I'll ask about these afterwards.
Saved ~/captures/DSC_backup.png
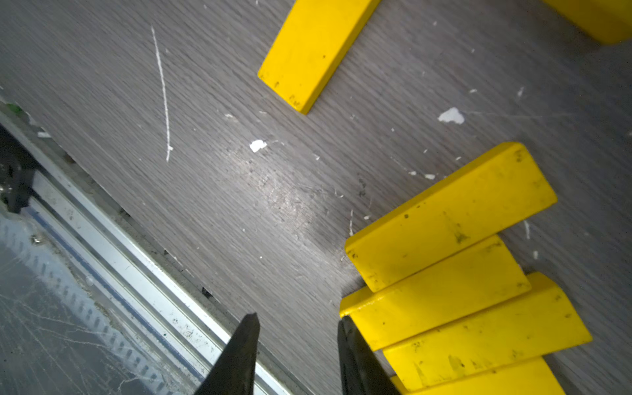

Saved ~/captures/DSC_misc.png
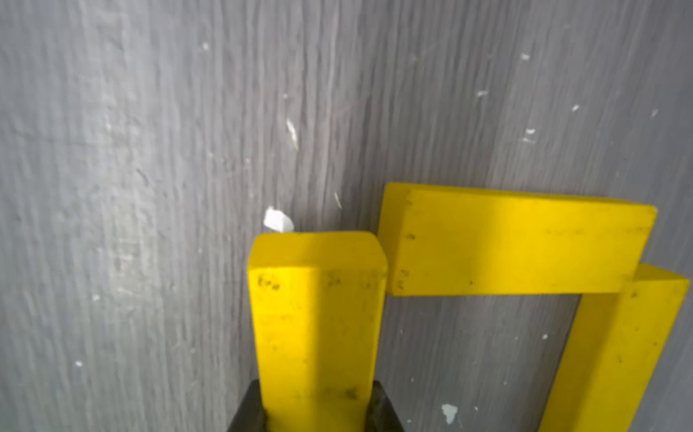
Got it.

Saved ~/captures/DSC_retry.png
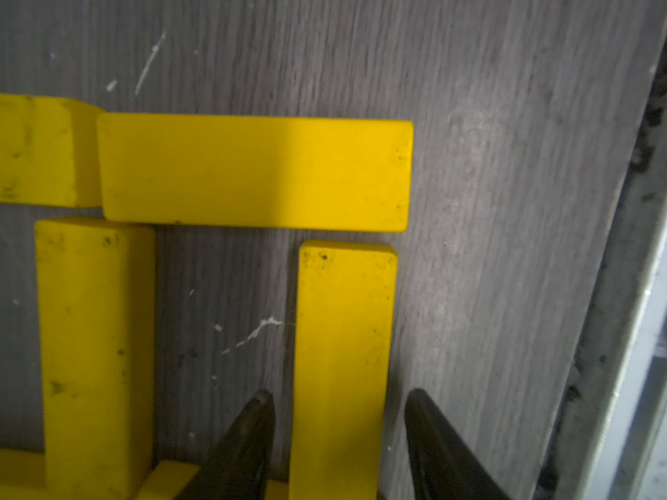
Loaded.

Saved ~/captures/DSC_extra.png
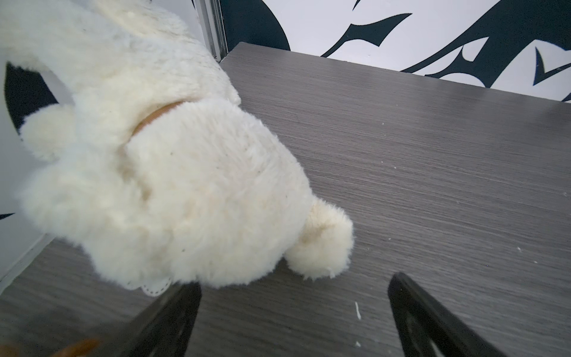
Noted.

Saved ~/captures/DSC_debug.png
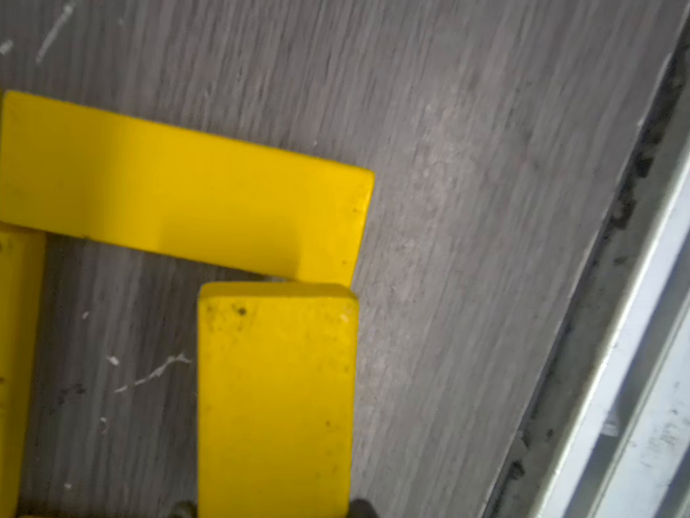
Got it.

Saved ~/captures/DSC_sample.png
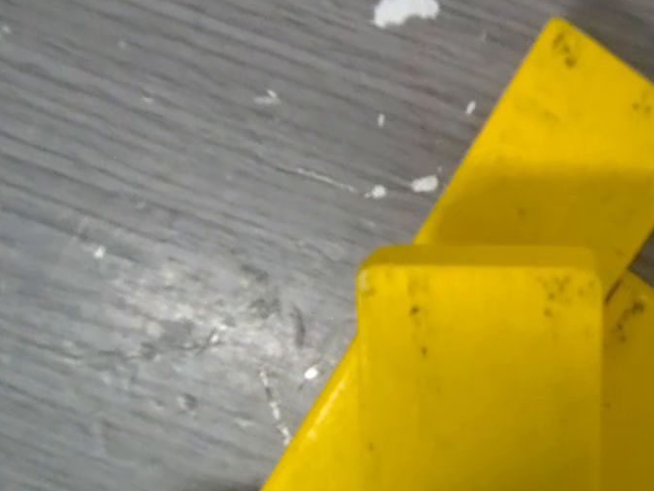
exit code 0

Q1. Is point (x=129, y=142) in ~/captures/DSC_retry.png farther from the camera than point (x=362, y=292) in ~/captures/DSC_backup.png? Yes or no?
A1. no

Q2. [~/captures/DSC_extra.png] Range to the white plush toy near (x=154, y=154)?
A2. 4 inches

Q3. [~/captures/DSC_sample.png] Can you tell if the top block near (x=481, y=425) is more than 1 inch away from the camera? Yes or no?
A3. yes

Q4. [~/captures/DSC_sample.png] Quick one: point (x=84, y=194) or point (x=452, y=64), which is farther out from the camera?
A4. point (x=84, y=194)

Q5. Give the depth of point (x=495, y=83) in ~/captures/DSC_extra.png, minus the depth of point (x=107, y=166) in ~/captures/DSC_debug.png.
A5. 11 inches

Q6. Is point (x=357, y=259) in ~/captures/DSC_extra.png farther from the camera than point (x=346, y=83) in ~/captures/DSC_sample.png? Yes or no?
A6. yes

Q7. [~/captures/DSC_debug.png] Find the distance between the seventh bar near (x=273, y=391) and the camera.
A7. 3 inches

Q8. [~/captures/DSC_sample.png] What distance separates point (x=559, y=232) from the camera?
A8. 4 inches

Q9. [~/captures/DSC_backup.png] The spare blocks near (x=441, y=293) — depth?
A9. 4 inches

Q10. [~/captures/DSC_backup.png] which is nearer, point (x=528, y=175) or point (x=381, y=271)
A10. point (x=528, y=175)

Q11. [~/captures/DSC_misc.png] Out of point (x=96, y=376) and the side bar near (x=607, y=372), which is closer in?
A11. point (x=96, y=376)

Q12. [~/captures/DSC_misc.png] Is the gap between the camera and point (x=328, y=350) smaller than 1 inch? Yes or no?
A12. no

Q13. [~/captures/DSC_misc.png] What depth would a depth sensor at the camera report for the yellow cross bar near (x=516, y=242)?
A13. 4 inches

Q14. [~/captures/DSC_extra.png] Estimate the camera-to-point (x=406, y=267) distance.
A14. 6 inches

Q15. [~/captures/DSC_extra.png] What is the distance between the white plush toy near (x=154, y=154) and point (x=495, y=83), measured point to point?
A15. 21 inches

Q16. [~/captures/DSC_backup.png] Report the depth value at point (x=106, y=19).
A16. 6 inches

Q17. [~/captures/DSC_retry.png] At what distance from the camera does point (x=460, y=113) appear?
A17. 4 inches

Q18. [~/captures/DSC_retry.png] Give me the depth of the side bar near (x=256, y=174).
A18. 3 inches

